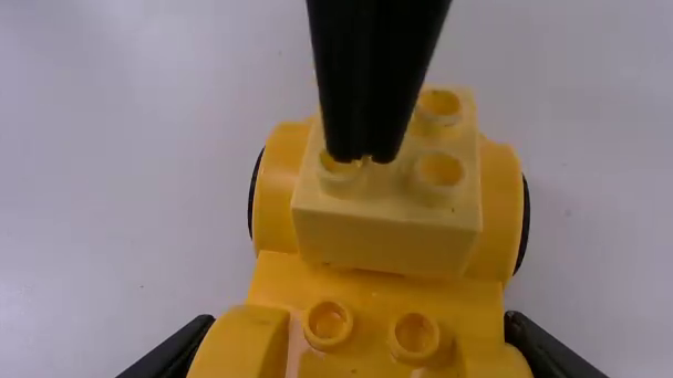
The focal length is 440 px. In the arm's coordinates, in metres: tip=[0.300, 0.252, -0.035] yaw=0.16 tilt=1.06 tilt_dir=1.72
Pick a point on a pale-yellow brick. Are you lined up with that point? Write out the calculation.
Pale-yellow brick: at (387, 239)
Spot straight below the gripper: (358, 338)
Gap right in the image ~ 0.006 m
Gap up in the image ~ 0.009 m
Image right, in the arm's axes = (cos(yaw), sin(yaw)) = (cos(0.16), sin(0.16)) = (0.987, 0.159)
Image up, in the arm's axes = (-sin(yaw), cos(yaw)) = (-0.159, 0.987)
Move = gap right * image right + gap up * image up = 0.006 * (0.987, 0.159) + 0.009 * (-0.159, 0.987) = (0.004, 0.010) m
Target = tip + move = (0.300, 0.252) + (0.004, 0.010) = (0.304, 0.262) m
Distance to move = sqrt(0.004**2 + 0.010**2) = 0.011 m
Lined up (within 0.02 m)? 0.011 < 0.02, so yes
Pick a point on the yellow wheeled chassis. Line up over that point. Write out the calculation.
Yellow wheeled chassis: at (371, 291)
Spot straight below the gripper: (358, 338)
Gap right in the image ~ 0.003 m
Gap up in the image ~ 0.006 m
Image right, in the arm's axes = (cos(yaw), sin(yaw)) = (cos(0.16), sin(0.16)) = (0.987, 0.159)
Image up, in the arm's axes = (-sin(yaw), cos(yaw)) = (-0.159, 0.987)
Move = gap right * image right + gap up * image up = 0.003 * (0.987, 0.159) + 0.006 * (-0.159, 0.987) = (0.002, 0.006) m
Target = tip + move = (0.300, 0.252) + (0.002, 0.006) = (0.302, 0.258) m
Distance to move = sqrt(0.002**2 + 0.006**2) = 0.006 m
Lined up already (within 0.02 m)? 0.006 < 0.02, so yes
